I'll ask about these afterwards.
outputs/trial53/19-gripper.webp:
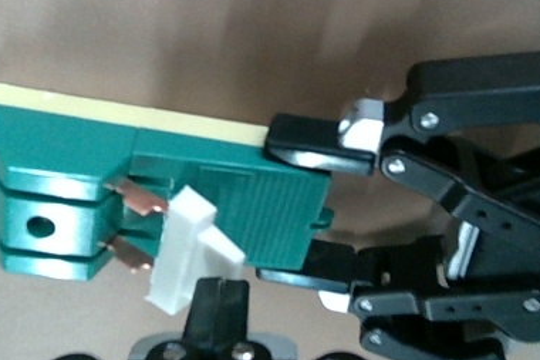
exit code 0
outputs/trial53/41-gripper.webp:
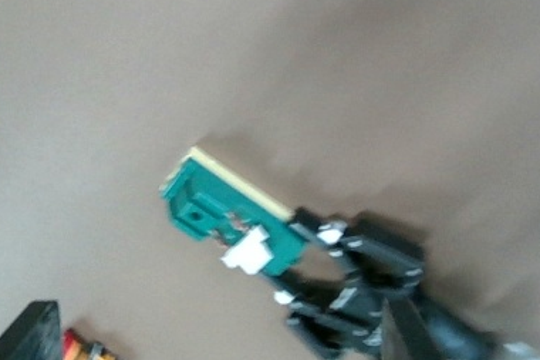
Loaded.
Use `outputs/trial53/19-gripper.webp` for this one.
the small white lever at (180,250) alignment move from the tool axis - 0in left, then 1in up
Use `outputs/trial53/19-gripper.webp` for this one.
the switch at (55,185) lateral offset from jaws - 2in left
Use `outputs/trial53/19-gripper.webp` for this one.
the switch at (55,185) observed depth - 6in
